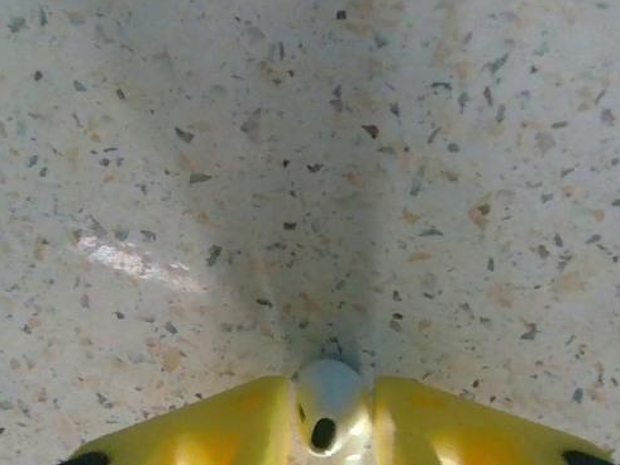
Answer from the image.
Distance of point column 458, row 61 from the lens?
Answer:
The camera sees point column 458, row 61 at a depth of 7.5 cm.
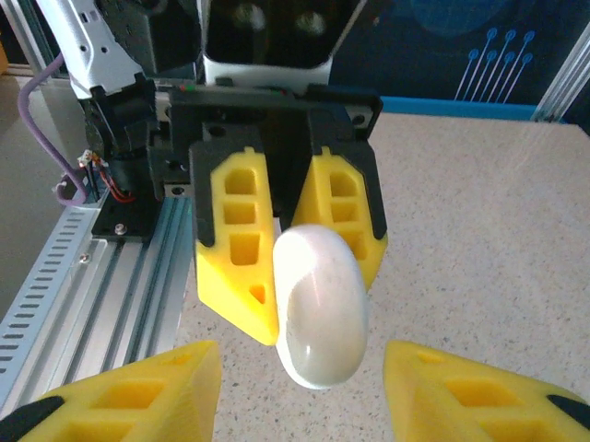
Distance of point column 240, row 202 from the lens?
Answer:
The camera sees point column 240, row 202 at a depth of 12.2 cm.
